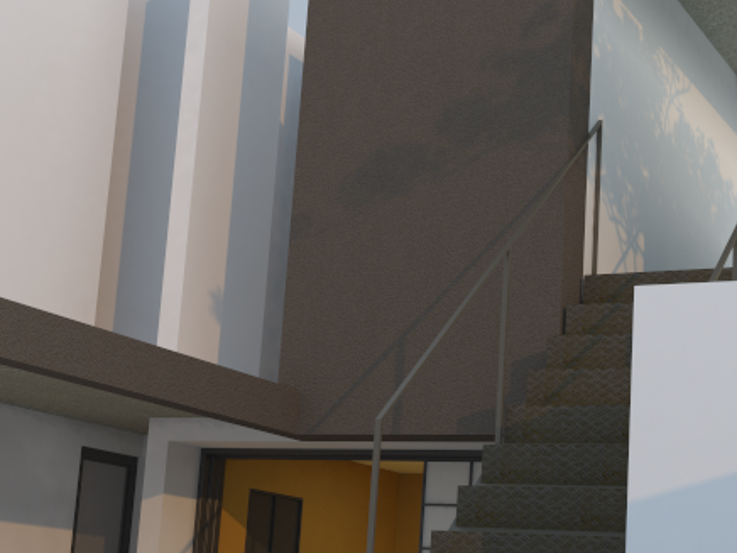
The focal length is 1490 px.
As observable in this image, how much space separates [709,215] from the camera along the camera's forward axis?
10.5 m

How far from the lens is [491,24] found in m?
8.58

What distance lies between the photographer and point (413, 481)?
474 inches

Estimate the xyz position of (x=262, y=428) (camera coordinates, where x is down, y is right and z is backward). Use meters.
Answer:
(0.86, -0.60, -8.42)

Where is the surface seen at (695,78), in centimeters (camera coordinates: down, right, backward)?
(-137, 227, -1040)

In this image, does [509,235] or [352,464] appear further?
[352,464]

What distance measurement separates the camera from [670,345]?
17.7 ft

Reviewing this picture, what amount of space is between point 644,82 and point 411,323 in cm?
234

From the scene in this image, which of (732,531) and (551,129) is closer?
(732,531)

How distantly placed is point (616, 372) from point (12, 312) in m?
2.86

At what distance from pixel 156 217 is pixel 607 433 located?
16.2 feet

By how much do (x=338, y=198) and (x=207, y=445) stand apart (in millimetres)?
1903

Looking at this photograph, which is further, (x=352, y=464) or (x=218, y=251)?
(x=352, y=464)

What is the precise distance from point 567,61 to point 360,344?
1957mm

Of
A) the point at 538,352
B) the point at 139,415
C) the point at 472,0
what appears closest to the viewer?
the point at 538,352

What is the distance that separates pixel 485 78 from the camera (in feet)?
27.9

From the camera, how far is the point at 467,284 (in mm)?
8263

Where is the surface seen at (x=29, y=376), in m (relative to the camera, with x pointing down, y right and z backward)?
(0.54, -1.82, -8.03)

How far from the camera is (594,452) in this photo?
6.68 meters

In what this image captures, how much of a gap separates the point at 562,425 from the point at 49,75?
4571 millimetres

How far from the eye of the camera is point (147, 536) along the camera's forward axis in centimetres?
930

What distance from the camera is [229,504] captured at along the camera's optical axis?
9.94m

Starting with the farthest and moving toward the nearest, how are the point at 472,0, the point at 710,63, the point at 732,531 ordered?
the point at 710,63 > the point at 472,0 > the point at 732,531
